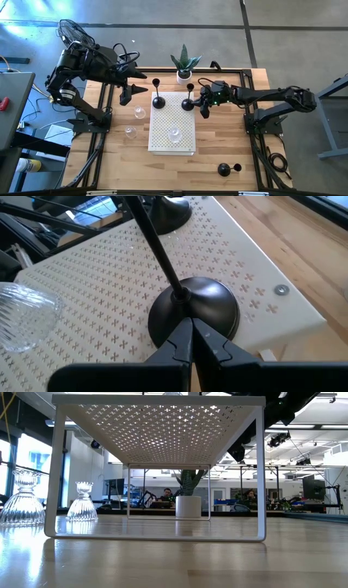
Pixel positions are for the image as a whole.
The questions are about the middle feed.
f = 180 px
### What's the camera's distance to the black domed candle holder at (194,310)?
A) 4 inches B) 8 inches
A

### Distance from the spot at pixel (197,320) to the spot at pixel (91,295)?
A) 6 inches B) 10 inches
A

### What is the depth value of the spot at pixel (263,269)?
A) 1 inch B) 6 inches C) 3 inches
B

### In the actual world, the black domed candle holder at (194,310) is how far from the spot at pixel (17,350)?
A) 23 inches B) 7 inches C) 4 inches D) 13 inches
B

